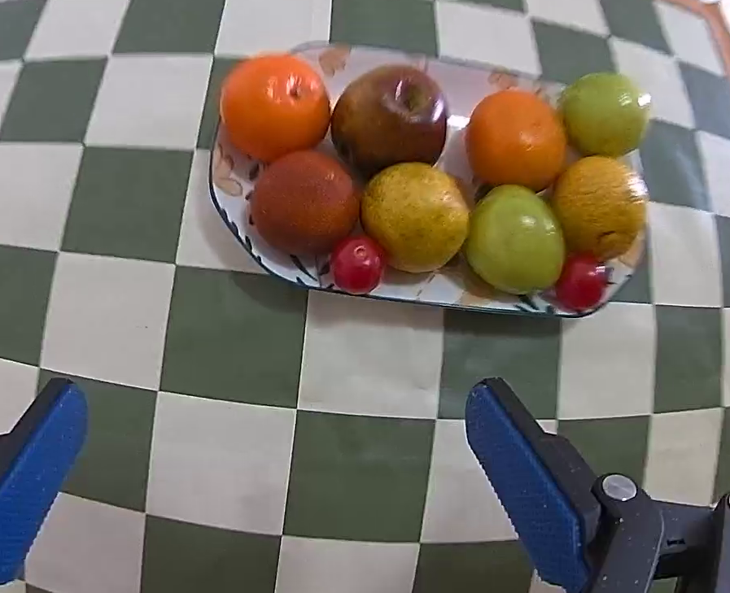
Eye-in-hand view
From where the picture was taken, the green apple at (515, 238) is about 24.8 centimetres away.
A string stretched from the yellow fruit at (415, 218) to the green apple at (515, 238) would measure 5.6 centimetres.
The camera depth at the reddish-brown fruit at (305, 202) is 23.4 centimetres.
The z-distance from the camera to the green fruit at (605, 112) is 25.7 centimetres.
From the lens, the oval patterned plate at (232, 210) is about 26.0 centimetres away.
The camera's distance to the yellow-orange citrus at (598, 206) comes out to 24.8 centimetres.
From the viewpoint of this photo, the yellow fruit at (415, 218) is 23.5 centimetres away.
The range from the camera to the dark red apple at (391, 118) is 24.1 centimetres.
